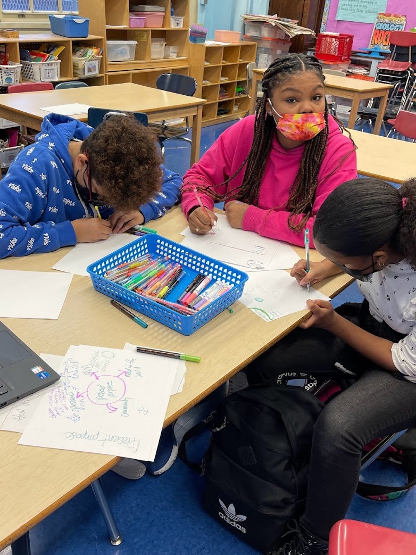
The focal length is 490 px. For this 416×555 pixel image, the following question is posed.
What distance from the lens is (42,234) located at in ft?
4.60

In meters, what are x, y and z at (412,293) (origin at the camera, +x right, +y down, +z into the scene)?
(0.52, 0.04, 1.25)

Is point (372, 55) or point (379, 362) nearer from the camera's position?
point (379, 362)

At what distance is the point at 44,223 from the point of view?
57.5 inches

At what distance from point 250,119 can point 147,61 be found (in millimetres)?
4086

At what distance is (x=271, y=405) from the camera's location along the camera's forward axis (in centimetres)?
142

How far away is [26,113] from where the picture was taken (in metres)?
2.88

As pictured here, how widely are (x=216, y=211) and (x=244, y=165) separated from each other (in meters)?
0.20

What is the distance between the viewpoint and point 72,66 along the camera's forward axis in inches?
179

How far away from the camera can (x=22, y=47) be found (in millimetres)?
4281

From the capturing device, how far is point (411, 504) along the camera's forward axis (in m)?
1.66

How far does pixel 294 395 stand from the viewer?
1466mm

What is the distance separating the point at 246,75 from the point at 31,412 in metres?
6.54

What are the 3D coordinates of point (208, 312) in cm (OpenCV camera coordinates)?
(0, 8, 117)

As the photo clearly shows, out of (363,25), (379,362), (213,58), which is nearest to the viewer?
(379,362)

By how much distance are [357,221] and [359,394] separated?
0.46m

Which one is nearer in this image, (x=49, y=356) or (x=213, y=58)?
(x=49, y=356)

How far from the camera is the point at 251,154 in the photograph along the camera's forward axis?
1803 mm

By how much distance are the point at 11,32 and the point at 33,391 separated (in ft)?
13.4

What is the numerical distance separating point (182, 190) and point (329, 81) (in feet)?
12.1

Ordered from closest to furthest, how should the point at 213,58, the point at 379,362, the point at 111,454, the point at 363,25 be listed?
1. the point at 111,454
2. the point at 379,362
3. the point at 213,58
4. the point at 363,25

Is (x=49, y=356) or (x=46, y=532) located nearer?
(x=49, y=356)

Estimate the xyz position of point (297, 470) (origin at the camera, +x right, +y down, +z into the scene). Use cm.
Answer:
(24, 53, 136)
